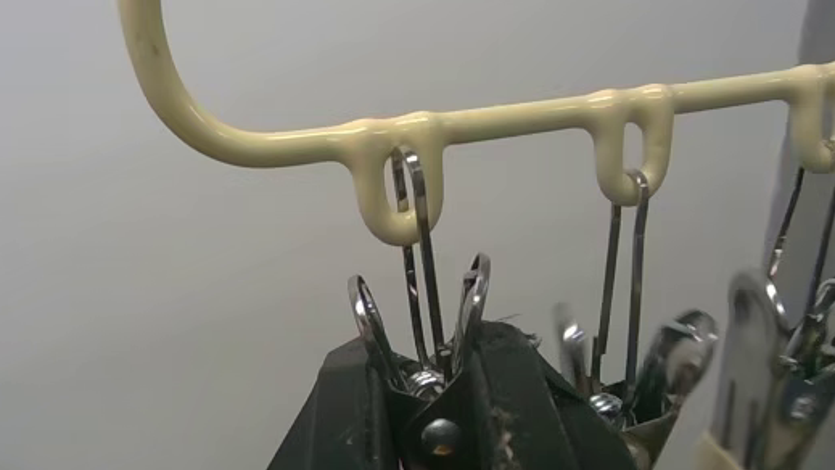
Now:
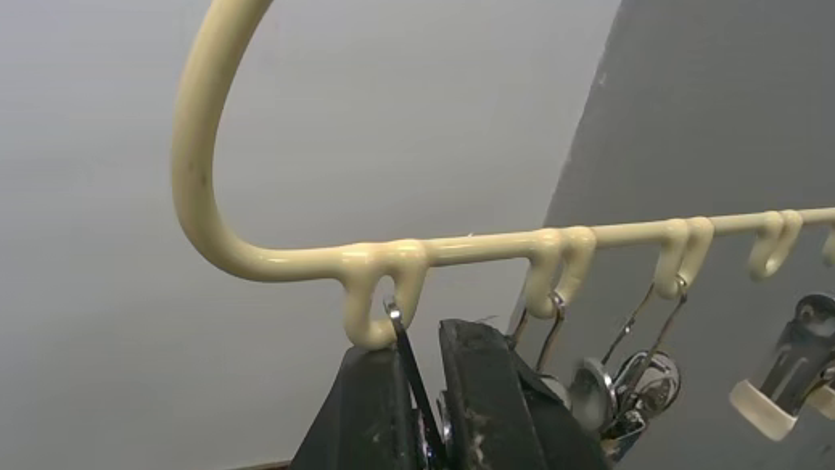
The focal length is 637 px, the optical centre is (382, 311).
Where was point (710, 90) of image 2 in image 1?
out of view
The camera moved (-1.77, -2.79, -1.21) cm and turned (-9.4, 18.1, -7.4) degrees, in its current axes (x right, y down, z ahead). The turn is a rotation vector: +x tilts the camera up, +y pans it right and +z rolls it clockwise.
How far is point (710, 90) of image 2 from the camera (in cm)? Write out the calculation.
Same point in image 1: out of view, so can't triangulate
Depth: about 77.1 cm
